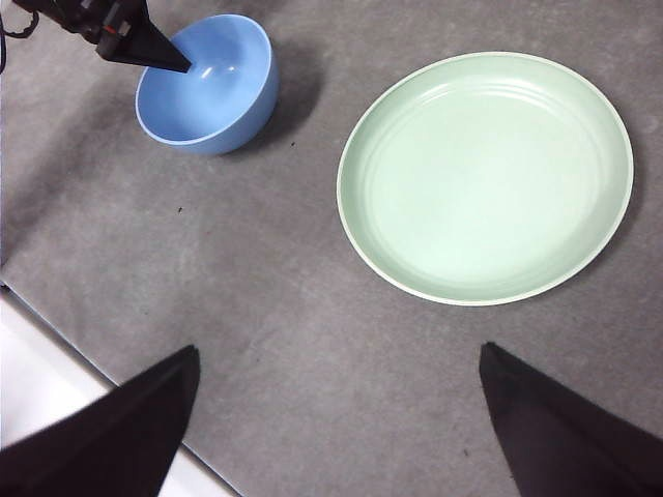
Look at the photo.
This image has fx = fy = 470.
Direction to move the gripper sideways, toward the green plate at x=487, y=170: right.
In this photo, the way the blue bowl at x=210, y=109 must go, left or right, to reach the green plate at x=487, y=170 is right.
